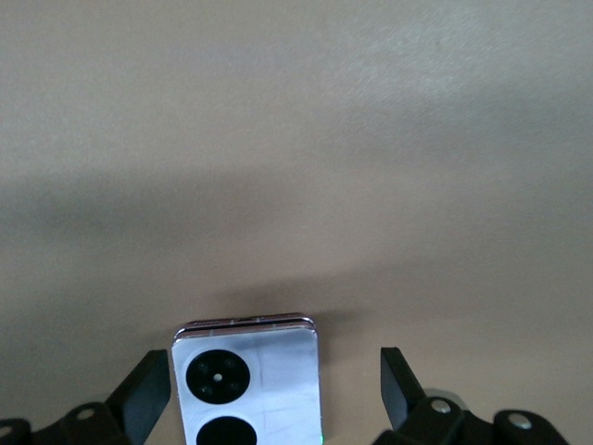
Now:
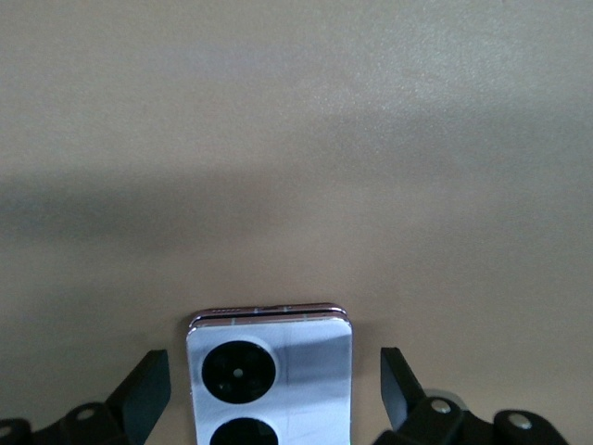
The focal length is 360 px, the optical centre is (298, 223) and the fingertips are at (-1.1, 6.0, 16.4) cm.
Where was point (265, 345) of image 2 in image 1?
[240, 353]
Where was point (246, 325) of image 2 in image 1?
[223, 336]
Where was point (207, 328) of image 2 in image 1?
[188, 339]
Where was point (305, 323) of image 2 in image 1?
[274, 332]
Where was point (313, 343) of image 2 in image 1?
[282, 350]
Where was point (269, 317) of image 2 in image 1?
[242, 328]
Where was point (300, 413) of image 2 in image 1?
[275, 411]
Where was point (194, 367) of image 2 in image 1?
[179, 373]
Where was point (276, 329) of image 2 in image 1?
[249, 338]
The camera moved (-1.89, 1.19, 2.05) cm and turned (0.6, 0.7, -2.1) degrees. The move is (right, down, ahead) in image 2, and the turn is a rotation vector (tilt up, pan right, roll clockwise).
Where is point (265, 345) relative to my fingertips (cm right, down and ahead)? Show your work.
Same point in image 1: (240, 353)
Lens distortion: small
With the camera's turn undone = (240, 353) rotated by (-0.6, -0.7, 2.1) degrees = (230, 355)
Parallax in x = 230 − 265 = -35 px
Pixels from centre = 230 − 298 = -68 px
Depth = (focal length × move right − pixels from centre × move ahead) ÷ parallax = (360 × (-1.89) − (-68) × 2.05) ÷ (-35) = (-680.4 − (-139.4)) ÷ (-35) = -541 ÷ (-35) = 15.5 cm
Right of the camera = (x − centre x) × depth ÷ focal length = (265 − 298) × 15.5 ÷ 360 = -1.4 cm
Down from the camera = (y − centre y) × depth ÷ focal length = (345 − 223) × 15.5 ÷ 360 = 5.3 cm
Offset = (right, down, depth) − fingertips = (-1.4, 5.3, 15.5) − (-1.1, 6.0, 16.4) = (-0.3, -0.7, -0.9) cm
Would closing now pinch that exact spot? yes
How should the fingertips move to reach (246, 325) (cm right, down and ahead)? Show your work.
Same point in image 1: (223, 336)
Lens distortion: small
With the camera's turn undone = (223, 336) rotated by (-0.6, -0.7, 2.1) degrees = (214, 338)
Parallax in x = 214 − 246 = -32 px
Pixels from centre = 214 − 298 = -84 px
Depth = (focal length × move right − pixels from centre × move ahead) ÷ parallax = (360 × (-1.89) − (-84) × 2.05) ÷ (-32) = (-680.4 − (-172.2)) ÷ (-32) = -508.2 ÷ (-32) = 15.9 cm
Right of the camera = (x − centre x) × depth ÷ focal length = (246 − 298) × 15.9 ÷ 360 = -2.3 cm
Down from the camera = (y − centre y) × depth ÷ focal length = (325 − 223) × 15.9 ÷ 360 = 4.5 cm
Offset = (right, down, depth) − fingertips = (-2.3, 4.5, 15.9) − (-1.1, 6.0, 16.4) = (-1.2, -1.5, -0.5) cm
Would closing now pinch that exact spot? maybe
